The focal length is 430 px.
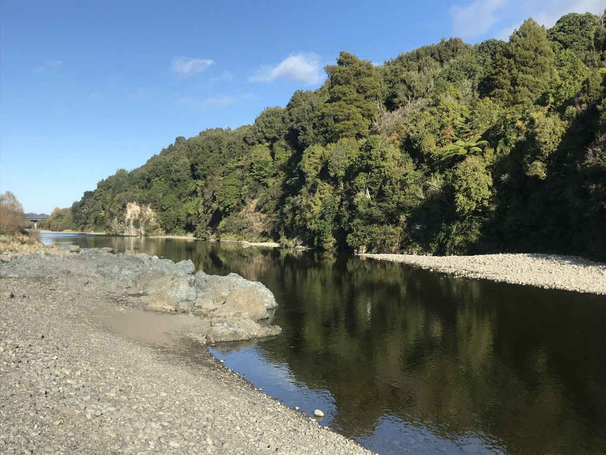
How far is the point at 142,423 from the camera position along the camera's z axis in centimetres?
1013

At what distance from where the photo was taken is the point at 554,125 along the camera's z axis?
35.7 meters

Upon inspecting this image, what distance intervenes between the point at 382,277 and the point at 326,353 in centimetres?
2015

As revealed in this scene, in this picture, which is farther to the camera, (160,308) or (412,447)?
(160,308)

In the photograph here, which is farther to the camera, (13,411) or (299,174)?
(299,174)

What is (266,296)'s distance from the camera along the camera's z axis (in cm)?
2659

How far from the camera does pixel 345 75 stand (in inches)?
2864

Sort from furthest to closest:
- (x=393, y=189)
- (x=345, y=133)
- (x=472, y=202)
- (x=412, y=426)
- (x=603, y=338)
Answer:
(x=345, y=133) → (x=393, y=189) → (x=472, y=202) → (x=603, y=338) → (x=412, y=426)

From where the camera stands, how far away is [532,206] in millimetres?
39219

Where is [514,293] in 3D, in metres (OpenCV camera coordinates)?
(13.91, 4.35, 28.38)

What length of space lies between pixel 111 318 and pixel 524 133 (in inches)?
1521

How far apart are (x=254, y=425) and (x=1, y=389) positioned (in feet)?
20.4

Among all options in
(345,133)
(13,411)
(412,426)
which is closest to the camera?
(13,411)

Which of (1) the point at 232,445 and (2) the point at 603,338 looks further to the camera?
(2) the point at 603,338

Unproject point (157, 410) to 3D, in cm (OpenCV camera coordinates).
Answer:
(-374, 470, 1112)

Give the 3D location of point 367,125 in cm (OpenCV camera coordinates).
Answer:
(1058, -1673, 7069)

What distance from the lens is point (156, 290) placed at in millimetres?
28156

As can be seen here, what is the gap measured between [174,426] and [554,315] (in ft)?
67.0

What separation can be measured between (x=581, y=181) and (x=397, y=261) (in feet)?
65.2

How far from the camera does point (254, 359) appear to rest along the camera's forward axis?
1766 centimetres

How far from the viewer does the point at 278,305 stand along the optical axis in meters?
27.3

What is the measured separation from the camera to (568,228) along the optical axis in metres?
37.6

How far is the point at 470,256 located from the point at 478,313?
20.0m
